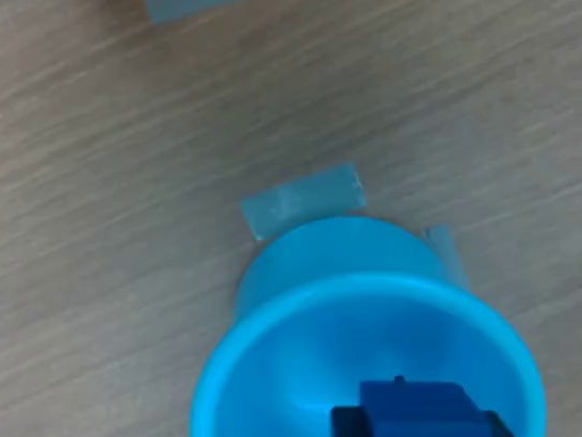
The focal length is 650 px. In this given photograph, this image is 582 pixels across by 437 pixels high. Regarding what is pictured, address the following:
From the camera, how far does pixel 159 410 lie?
0.267 metres

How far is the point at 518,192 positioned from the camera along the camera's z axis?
0.238m

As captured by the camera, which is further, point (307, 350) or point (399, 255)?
point (307, 350)

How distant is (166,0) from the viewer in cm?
21.4

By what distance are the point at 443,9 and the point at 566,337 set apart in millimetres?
136

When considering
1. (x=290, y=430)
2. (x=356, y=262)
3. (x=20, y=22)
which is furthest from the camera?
(x=290, y=430)

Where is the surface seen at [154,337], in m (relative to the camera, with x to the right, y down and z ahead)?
(-0.054, 0.047, 0.256)

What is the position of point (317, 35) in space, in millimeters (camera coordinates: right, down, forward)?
(9, -61, 219)

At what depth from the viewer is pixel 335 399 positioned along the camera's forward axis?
262 mm

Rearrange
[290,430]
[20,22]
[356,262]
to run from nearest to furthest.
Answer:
1. [356,262]
2. [20,22]
3. [290,430]

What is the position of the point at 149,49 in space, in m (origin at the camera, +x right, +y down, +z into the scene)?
(-0.047, -0.057, 0.219)

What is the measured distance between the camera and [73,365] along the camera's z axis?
25.9cm

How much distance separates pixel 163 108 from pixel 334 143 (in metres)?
0.061

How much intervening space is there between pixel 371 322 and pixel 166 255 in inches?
3.25

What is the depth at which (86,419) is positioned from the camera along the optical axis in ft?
0.880

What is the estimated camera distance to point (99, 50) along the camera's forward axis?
0.719 ft

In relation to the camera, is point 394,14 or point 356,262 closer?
point 356,262

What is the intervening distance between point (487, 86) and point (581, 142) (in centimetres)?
4.0

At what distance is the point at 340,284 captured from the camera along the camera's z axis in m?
0.169

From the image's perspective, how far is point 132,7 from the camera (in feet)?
0.704

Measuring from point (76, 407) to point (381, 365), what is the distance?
0.125 metres

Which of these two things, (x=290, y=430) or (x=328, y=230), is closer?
(x=328, y=230)

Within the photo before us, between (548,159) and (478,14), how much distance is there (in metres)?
0.058
